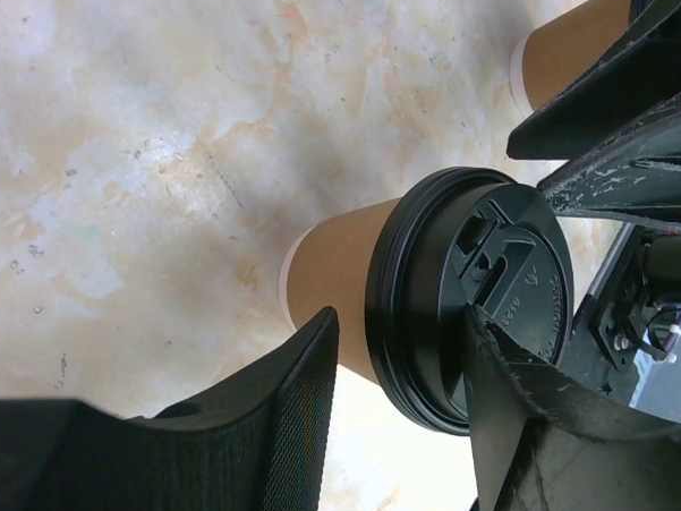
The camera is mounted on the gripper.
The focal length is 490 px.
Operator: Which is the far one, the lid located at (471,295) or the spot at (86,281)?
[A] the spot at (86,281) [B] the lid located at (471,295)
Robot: [A]
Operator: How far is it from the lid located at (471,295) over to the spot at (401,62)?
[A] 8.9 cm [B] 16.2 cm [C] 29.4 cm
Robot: [B]
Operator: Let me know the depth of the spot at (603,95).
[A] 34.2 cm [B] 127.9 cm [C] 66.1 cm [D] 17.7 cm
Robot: [D]
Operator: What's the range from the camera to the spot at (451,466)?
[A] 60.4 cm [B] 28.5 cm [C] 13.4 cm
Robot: [B]
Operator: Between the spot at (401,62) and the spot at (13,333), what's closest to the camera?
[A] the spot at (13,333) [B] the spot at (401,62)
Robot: [A]
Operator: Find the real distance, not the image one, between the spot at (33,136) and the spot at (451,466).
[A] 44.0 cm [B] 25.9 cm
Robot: [B]
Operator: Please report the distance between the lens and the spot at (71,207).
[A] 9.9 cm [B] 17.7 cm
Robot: [B]
